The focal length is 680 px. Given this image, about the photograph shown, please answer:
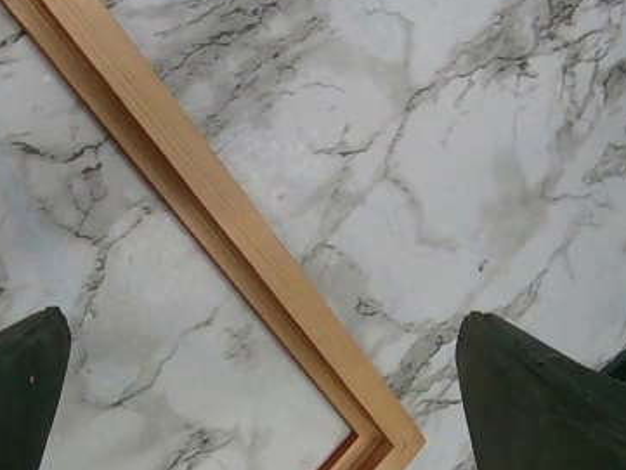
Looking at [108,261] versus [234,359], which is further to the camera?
[234,359]

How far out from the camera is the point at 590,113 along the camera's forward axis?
35.6cm

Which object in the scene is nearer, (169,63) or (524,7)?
(169,63)

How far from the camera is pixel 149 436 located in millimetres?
254

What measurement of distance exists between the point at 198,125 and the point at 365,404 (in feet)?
0.438

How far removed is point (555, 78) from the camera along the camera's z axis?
1.109 feet

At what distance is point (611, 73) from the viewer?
14.17 inches

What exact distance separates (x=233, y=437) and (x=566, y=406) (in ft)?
0.658

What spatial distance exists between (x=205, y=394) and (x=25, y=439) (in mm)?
142

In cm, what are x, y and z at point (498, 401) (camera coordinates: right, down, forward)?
(3.3, 3.0, 12.2)

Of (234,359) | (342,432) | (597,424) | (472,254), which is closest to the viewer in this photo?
(597,424)

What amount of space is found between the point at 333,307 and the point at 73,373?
0.358 ft

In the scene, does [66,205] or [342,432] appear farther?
[342,432]

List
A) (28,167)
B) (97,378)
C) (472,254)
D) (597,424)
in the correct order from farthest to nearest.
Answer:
1. (472,254)
2. (97,378)
3. (28,167)
4. (597,424)

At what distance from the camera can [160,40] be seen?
233mm

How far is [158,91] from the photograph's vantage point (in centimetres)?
23.1

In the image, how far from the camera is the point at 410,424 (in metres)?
0.302

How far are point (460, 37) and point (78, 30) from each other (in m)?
0.167

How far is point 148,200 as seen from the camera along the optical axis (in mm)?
239

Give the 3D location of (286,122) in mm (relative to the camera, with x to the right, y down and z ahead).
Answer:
(-10, -43, 264)

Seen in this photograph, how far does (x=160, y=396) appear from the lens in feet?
0.832

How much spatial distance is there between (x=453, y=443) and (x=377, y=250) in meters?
0.117

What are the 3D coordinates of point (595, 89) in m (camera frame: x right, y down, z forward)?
(0.146, -0.075, 0.355)
